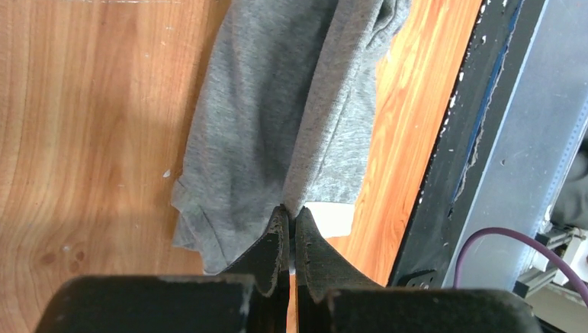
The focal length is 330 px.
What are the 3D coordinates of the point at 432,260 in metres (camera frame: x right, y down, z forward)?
(0.160, 0.109, 0.375)

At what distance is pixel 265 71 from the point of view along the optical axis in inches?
6.31

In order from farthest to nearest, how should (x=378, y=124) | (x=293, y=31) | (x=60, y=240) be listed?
1. (x=378, y=124)
2. (x=293, y=31)
3. (x=60, y=240)

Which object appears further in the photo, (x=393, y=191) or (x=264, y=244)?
(x=393, y=191)

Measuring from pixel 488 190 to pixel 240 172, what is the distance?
1.221 ft

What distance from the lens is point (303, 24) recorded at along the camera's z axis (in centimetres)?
16.4

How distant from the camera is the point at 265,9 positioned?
0.507 feet

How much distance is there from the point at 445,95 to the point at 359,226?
138 mm

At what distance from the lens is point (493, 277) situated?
56.2 cm

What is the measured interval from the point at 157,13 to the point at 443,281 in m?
0.420

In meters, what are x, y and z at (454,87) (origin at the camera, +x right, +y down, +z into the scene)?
(0.146, -0.072, 0.299)

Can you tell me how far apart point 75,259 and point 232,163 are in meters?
0.080

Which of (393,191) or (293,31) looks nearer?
(293,31)

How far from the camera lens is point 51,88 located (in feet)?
0.396

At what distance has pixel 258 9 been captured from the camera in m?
0.154

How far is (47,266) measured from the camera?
0.136 metres

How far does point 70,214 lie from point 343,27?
136 millimetres

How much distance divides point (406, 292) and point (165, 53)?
5.51 inches

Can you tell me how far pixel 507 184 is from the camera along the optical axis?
45.5 centimetres

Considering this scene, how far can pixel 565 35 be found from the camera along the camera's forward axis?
419 mm

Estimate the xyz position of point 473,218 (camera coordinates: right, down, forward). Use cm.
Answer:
(22.6, 6.5, 41.0)

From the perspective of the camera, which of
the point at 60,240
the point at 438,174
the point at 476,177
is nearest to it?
the point at 60,240

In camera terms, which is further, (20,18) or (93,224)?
(93,224)
